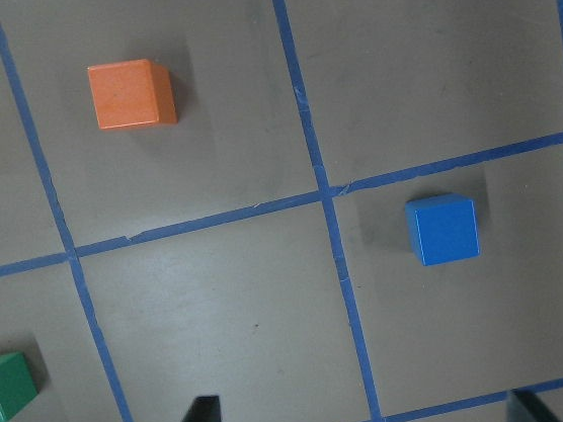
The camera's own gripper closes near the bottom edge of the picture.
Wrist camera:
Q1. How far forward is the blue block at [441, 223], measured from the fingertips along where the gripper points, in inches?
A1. 9.2 in.

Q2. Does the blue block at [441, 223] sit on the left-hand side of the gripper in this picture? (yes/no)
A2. No.

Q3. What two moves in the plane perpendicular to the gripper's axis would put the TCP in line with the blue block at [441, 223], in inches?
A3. 3.2 in right and 1.6 in up.

